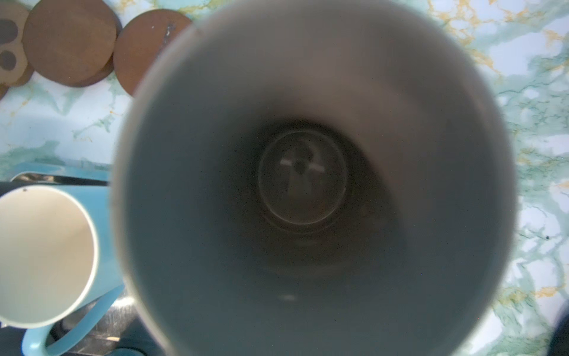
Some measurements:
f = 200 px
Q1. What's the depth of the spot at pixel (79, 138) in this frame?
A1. 0.236 m

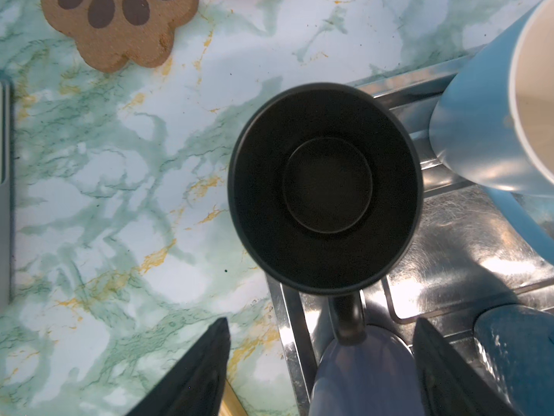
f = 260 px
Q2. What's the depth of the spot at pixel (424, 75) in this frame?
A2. 0.166 m

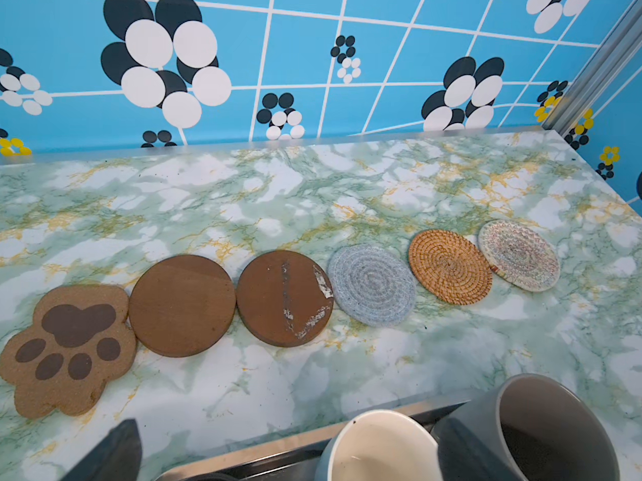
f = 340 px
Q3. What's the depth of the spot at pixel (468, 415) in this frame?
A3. 0.274 m

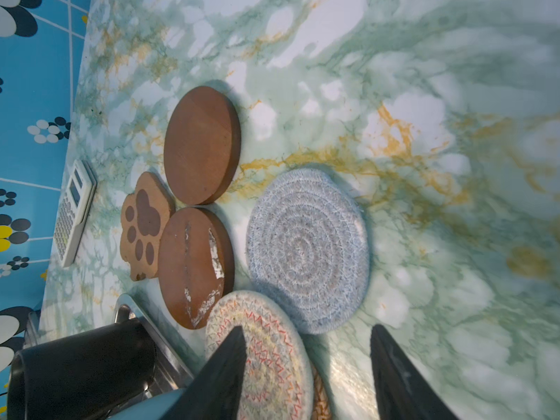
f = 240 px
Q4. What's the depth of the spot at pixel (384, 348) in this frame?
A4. 0.076 m

